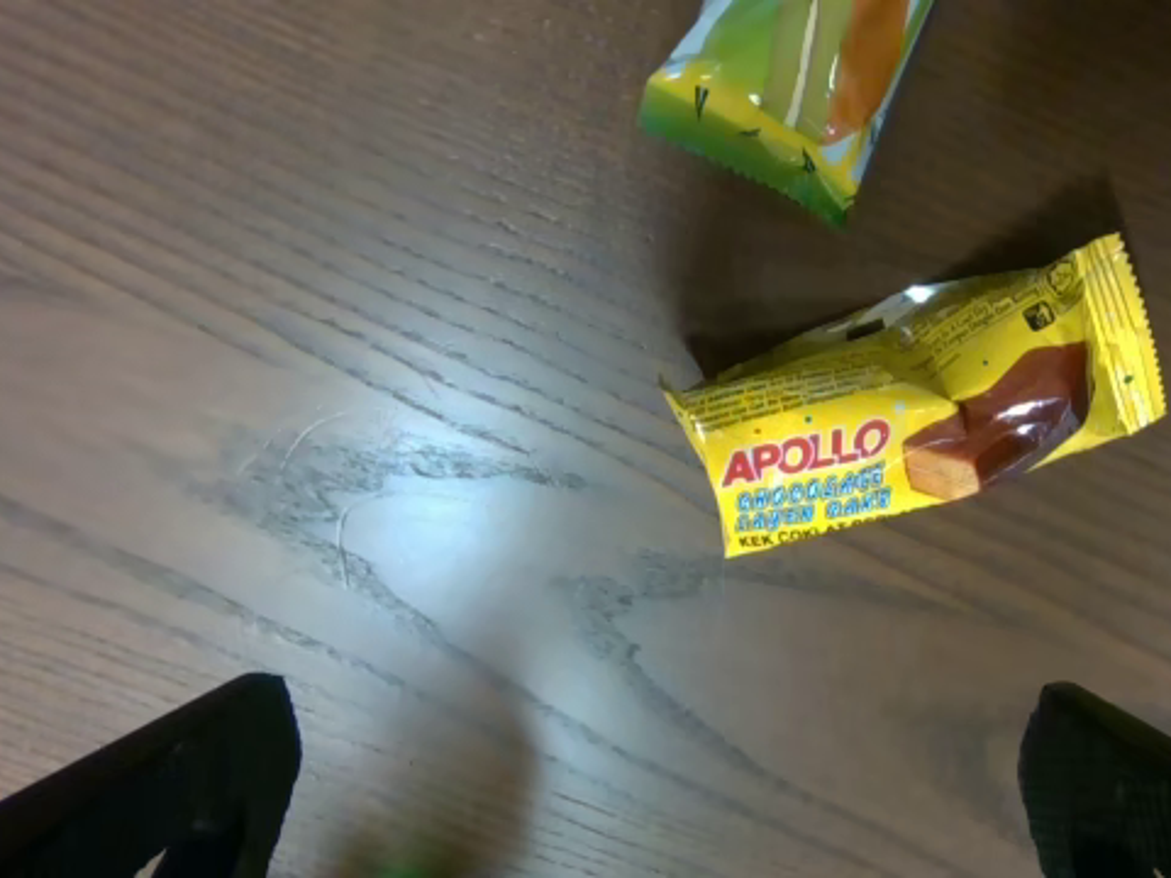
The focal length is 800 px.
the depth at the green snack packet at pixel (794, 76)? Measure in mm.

162 millimeters

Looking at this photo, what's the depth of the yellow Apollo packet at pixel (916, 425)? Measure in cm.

18.0 centimeters

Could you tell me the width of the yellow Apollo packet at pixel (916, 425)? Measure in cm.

5.2 centimeters

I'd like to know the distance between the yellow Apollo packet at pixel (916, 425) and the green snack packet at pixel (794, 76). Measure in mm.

80 millimeters

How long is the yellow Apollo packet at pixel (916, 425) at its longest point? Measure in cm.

10.6 centimeters

